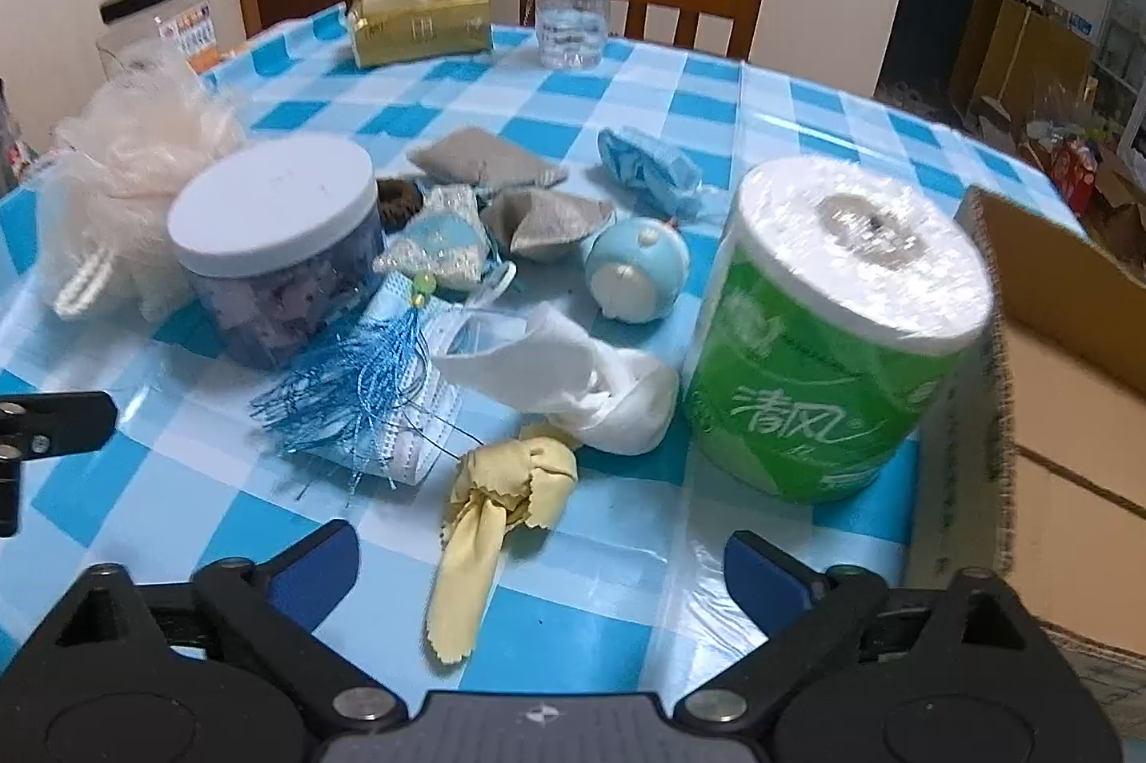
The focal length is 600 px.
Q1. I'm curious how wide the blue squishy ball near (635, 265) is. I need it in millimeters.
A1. 45 mm

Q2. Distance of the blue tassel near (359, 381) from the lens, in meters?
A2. 0.214 m

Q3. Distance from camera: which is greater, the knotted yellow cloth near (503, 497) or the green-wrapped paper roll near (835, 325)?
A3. the knotted yellow cloth

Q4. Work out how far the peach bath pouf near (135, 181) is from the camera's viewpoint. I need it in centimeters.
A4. 22.1 cm

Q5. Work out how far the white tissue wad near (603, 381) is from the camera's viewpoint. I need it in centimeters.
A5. 20.9 cm

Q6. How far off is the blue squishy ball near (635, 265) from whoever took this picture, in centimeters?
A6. 24.3 cm

